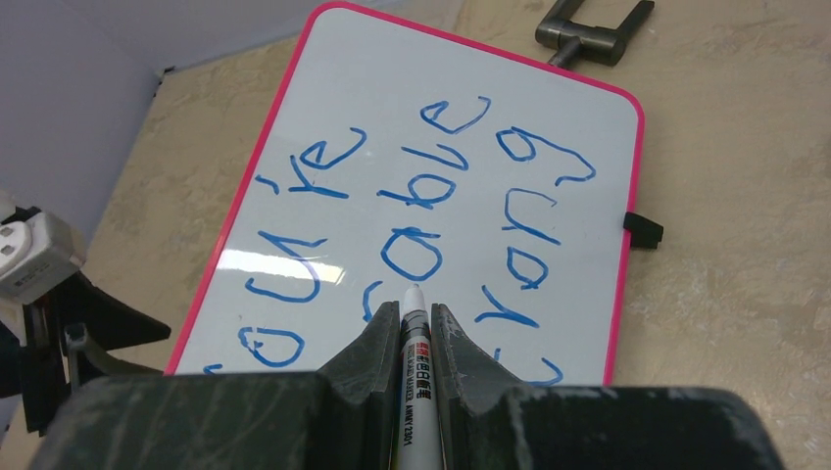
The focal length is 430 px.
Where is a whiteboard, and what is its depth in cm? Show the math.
Location: (442, 170)
Edge pixels: (240, 185), (627, 239)
Size in the image = √((627 − 240)² + (239 − 185)²) = 391 px
True size ≈ 28.0 cm
Depth = focal length × true size ÷ size in the image = 430 × 28.0 ÷ 391 = 30.8 cm
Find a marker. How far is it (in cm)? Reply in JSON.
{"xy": [414, 425], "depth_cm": 8.8}
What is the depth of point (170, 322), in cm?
53.4
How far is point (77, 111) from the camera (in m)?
0.735
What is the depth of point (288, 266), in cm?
28.0
